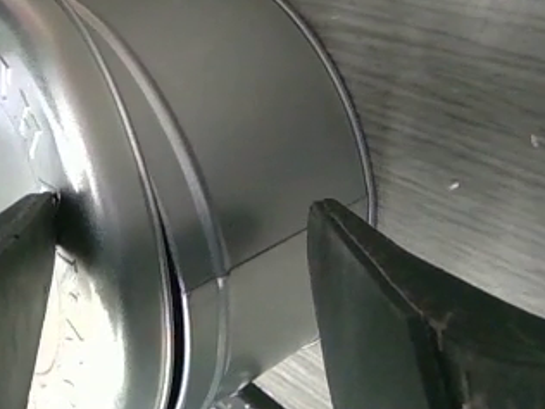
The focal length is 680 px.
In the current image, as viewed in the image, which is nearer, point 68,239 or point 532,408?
point 532,408

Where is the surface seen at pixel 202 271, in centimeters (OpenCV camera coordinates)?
(-1.5, 1.4, 14.7)

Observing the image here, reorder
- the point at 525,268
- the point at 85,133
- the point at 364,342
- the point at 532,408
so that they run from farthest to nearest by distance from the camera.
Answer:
the point at 525,268 > the point at 85,133 > the point at 364,342 > the point at 532,408

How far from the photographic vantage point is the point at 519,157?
0.499 feet

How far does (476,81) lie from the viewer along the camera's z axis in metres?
0.153

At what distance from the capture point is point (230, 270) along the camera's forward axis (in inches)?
5.98

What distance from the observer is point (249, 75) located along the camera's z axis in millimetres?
162

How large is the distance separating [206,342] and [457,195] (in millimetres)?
68

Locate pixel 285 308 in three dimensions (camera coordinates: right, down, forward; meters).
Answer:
(0.003, 0.025, 0.169)

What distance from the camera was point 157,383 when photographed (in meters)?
0.152

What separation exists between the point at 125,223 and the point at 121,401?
42mm

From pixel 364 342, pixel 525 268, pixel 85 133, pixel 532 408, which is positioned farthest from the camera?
pixel 525 268

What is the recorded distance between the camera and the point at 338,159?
0.173m

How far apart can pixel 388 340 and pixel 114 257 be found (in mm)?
66

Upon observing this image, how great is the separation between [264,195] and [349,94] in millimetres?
40

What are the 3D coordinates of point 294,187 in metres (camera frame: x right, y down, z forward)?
(0.005, -0.004, 0.163)

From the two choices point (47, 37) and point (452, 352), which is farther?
point (47, 37)

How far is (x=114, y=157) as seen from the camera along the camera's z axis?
0.140 metres

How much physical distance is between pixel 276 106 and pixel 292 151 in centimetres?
1.1

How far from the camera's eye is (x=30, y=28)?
0.482 feet

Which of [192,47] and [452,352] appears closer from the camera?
[452,352]

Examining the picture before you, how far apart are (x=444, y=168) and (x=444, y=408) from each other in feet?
0.322

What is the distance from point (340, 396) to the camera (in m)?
0.124
